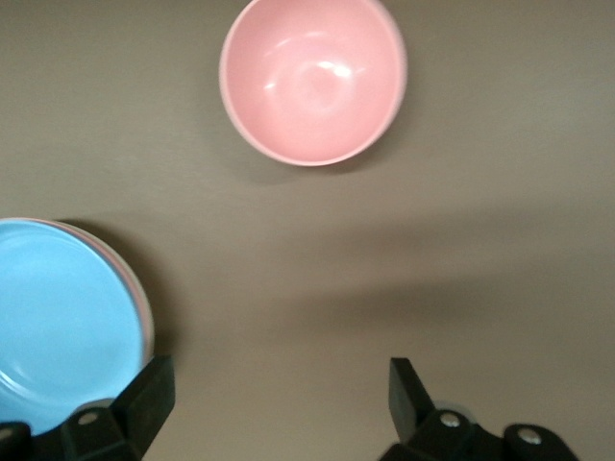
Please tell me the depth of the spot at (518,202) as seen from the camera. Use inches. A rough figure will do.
13 in.
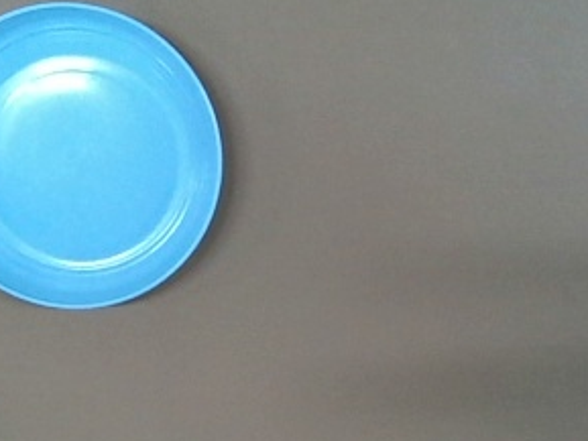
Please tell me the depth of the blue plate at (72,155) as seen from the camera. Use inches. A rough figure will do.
21 in.
